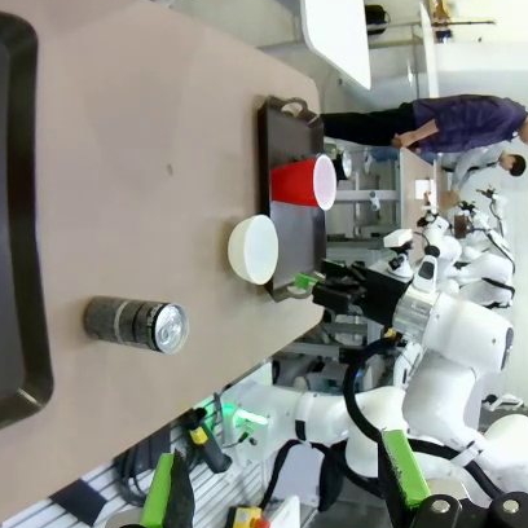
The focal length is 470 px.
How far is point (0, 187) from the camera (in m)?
0.42
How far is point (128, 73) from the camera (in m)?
0.59
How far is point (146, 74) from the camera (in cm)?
62.7
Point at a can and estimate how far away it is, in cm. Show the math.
Position in the image: (135, 322)
Edge pixels: (131, 346), (139, 300)
Size in pixels = √((139 − 131)² + (346 − 300)²) = 47 px
Real size ≈ 5.3 cm
Distance = focal length × real size / size in pixels = 470 × 5.3 / 47 = 53.0 cm
